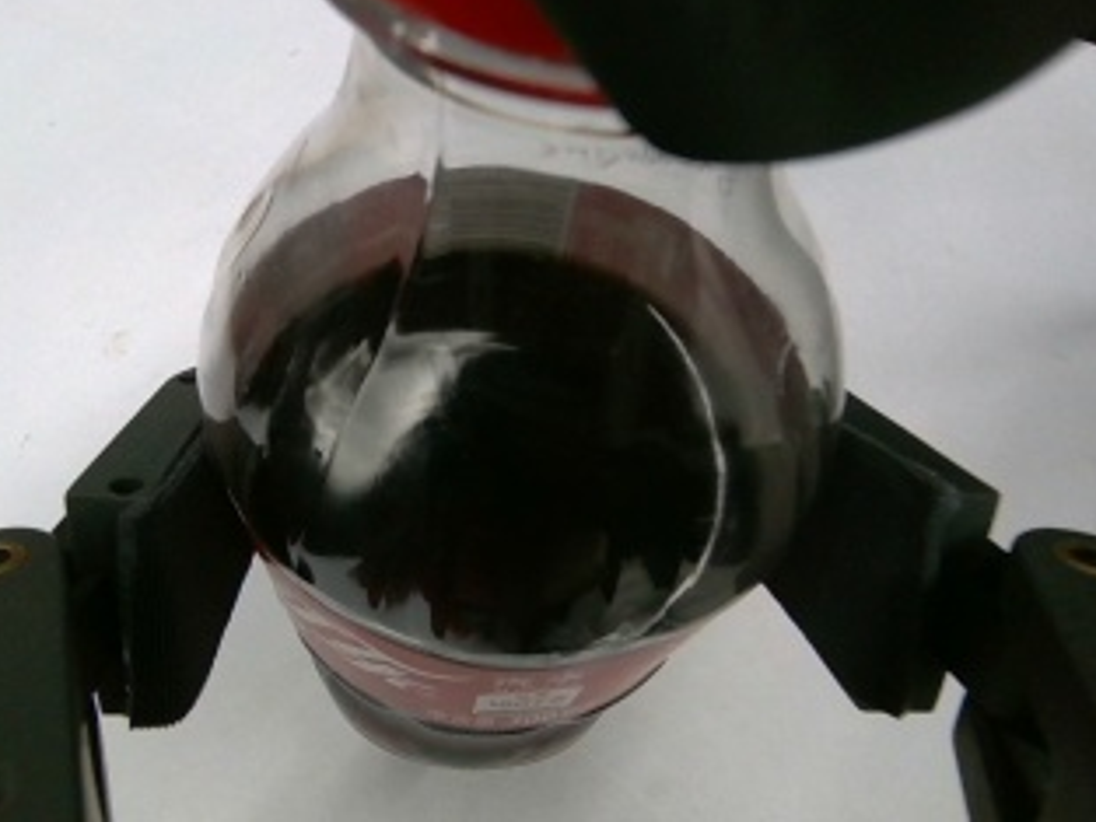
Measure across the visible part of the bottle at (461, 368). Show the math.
Real size ≈ 6.5 cm
Edges: (218, 279), (806, 496)
Apparent size = √((806 − 218)² + (496 − 279)²) = 627 px
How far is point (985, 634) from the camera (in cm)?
7.1
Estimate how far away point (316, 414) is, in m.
0.070
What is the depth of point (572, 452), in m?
0.066
